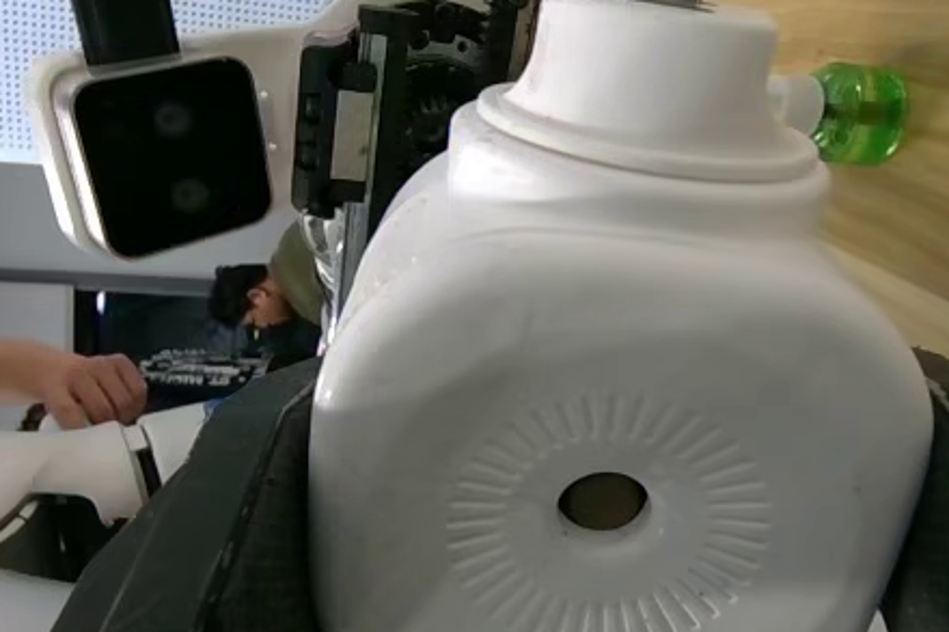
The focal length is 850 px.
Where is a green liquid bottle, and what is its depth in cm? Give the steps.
Position in the image: (863, 121)
Opposite edges: (858, 162), (861, 65)
Apparent size = √((861 - 858)² + (162 - 65)²) = 97 px
Actual size ≈ 4.3 cm
Depth = focal length · actual size / apparent size = 850 · 4.3 / 97 = 37.7 cm
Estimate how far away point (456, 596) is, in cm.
8.1
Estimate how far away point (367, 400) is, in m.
0.071
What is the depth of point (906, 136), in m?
0.375
